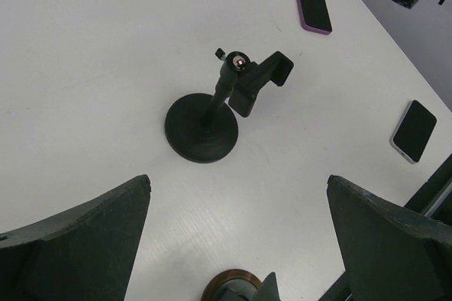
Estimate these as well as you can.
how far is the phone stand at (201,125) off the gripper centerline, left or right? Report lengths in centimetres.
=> 5.7 cm to the left
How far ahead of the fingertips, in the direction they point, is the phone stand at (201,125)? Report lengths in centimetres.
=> 22.2 cm
